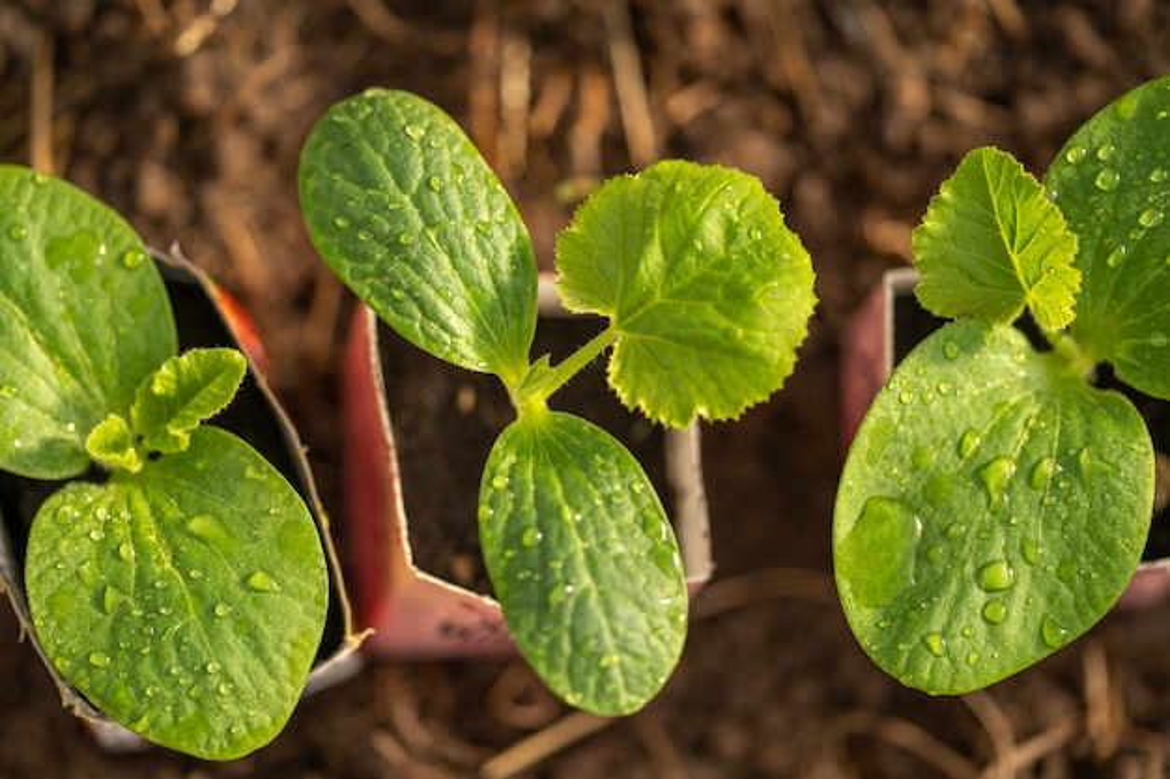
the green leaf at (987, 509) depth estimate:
32.1 cm.
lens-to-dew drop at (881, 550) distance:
31.4 cm.
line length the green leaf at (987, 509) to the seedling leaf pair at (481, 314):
8.4 cm.
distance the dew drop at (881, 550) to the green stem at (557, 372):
5.8 cm.
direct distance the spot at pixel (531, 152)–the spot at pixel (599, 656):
16.0 cm.
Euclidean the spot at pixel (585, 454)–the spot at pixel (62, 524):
8.1 cm.
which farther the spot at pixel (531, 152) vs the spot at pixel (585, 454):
The spot at pixel (531, 152).
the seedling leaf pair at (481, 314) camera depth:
32.3 cm.
